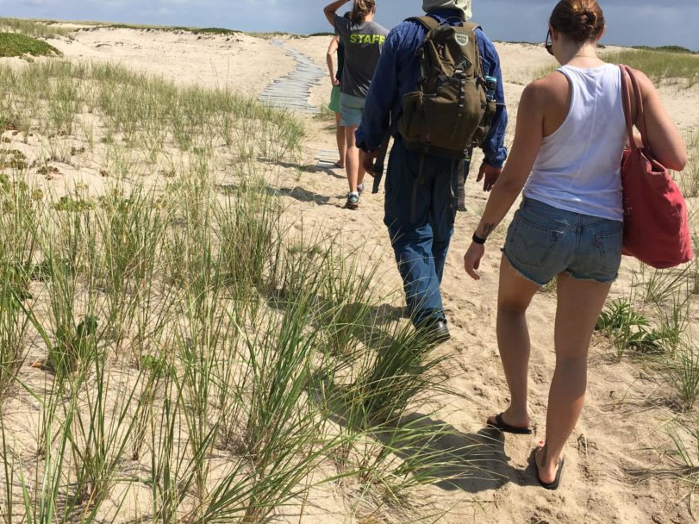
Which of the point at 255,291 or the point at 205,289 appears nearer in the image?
the point at 205,289

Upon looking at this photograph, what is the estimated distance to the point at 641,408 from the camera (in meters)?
3.05

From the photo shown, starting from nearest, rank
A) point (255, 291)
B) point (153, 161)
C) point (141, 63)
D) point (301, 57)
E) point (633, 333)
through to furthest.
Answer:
point (255, 291) < point (633, 333) < point (153, 161) < point (141, 63) < point (301, 57)

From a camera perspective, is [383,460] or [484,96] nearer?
[383,460]

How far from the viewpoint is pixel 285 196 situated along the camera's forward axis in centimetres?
593

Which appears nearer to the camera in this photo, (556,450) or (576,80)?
(576,80)

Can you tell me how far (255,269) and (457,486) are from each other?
1.66 metres

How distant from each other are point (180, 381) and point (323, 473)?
601mm

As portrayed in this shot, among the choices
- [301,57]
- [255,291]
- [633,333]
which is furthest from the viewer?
[301,57]

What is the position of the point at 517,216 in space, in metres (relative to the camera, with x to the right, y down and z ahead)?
(0.65, -0.17, 2.38)

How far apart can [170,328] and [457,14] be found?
6.94 ft

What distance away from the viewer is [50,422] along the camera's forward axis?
153 centimetres

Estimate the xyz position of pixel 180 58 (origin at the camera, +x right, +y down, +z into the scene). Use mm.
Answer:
(-6229, -7515, 22349)

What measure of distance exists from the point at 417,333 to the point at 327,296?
0.54 meters

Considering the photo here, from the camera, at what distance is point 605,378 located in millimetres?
3357

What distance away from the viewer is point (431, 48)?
2955 mm

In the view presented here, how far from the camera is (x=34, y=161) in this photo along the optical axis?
5334 millimetres

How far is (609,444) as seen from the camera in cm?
282

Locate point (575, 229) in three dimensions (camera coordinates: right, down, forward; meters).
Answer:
(0.79, -0.11, 2.18)

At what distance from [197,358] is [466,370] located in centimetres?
166

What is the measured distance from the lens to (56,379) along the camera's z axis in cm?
214

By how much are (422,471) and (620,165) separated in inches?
53.0

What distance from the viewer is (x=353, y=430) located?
2.43m
